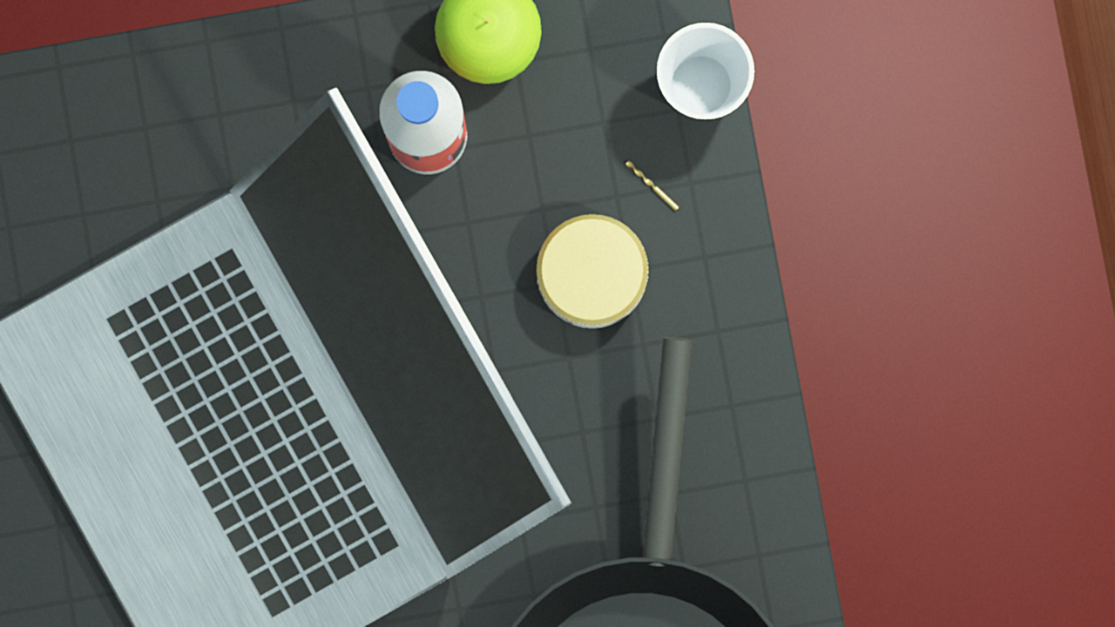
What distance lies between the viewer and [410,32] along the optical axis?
259.6cm

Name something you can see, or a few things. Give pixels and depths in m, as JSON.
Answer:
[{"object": "can", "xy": [591, 271], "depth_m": 2.545}, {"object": "laptop", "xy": [276, 403], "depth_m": 2.559}]

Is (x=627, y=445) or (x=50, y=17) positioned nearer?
(x=627, y=445)

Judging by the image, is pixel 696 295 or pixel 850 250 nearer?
pixel 696 295

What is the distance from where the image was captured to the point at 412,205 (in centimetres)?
258.5

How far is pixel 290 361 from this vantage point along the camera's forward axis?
256.2 cm

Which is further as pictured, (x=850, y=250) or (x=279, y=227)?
(x=850, y=250)

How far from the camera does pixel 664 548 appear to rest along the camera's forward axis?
2518 millimetres

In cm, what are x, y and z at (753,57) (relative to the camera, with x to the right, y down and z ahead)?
(18.9, -24.5, 320.2)

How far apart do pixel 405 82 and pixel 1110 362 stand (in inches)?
39.06

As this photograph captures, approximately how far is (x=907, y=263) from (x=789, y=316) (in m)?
0.124

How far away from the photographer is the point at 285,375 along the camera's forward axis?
100.83 inches

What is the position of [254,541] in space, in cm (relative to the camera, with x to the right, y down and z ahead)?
(-23.2, 17.4, 255.2)

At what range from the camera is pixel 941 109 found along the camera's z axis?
3197 mm

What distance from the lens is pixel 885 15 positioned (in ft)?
10.515

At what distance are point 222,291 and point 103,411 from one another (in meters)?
0.130

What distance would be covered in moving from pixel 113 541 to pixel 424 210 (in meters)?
0.349

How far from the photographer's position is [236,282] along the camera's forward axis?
256.7cm
